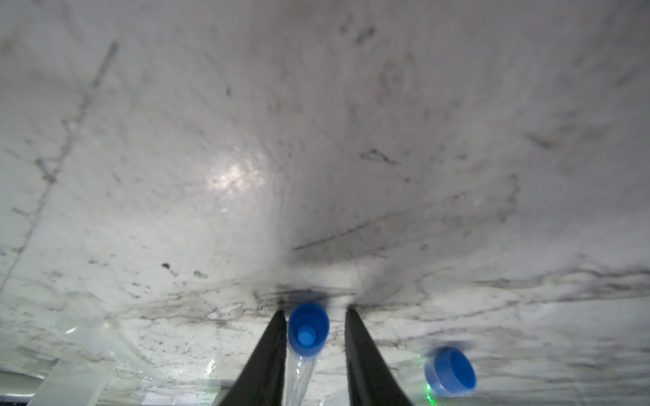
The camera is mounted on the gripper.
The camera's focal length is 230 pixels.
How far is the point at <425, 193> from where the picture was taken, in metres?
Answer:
Roughly 0.053 metres.
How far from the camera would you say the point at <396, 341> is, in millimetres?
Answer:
Roughly 110 millimetres from the viewpoint.
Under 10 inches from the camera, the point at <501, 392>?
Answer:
yes
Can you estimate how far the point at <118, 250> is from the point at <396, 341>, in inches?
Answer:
About 4.7 inches apart.
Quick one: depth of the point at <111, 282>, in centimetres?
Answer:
Roughly 8.7 centimetres.
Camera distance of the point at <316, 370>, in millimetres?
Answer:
It's 146 millimetres away.
